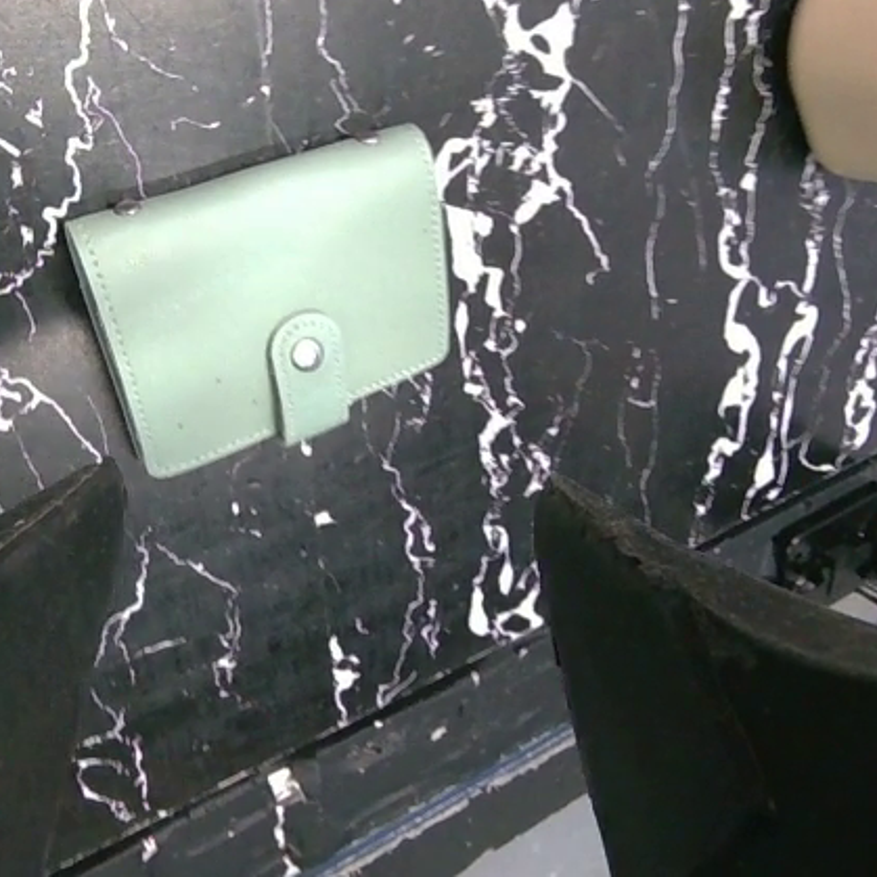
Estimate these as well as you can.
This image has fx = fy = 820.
Q: Distance between end-effector fingertips and the holder at (235, 302)? Tell me briefly.
A: Distance from the fingertips to the holder at (235, 302): 8.4 centimetres.
